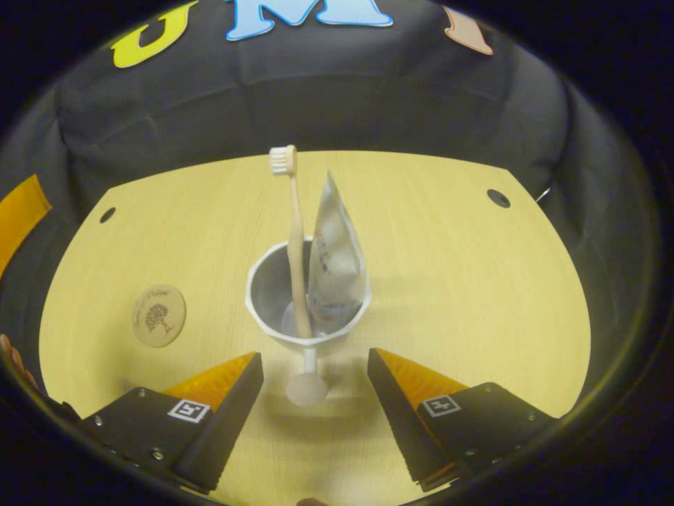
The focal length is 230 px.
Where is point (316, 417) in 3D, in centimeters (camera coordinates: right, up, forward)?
(-1.3, -16.8, 15.2)

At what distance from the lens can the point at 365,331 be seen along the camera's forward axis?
0.21 metres

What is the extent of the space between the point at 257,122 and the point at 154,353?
0.59 meters

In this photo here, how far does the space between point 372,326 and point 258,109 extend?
0.58m

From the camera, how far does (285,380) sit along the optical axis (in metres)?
0.17

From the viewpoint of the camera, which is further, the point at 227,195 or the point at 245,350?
the point at 227,195

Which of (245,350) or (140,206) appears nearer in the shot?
(245,350)

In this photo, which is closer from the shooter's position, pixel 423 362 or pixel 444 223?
pixel 423 362

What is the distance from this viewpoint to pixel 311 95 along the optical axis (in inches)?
15.67

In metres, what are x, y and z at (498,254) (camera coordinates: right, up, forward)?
(0.239, 0.000, 0.270)

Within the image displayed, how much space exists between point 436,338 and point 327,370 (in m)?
0.12

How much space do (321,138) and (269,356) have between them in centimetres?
54.4

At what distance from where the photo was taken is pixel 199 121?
1.322 feet

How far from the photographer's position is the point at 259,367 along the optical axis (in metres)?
0.13

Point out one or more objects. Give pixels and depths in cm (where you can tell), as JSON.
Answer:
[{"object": "round brown coaster", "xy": [159, 315], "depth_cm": 20.0}, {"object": "toothbrush", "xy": [297, 236]}, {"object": "white stemmed cup", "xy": [284, 329]}, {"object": "toothpaste tube", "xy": [335, 260]}, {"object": "wooden desktop", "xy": [459, 280], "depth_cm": 24.4}]

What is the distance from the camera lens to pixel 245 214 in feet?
1.02

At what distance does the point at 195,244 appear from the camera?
0.899 ft

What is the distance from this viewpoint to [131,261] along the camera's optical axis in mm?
249
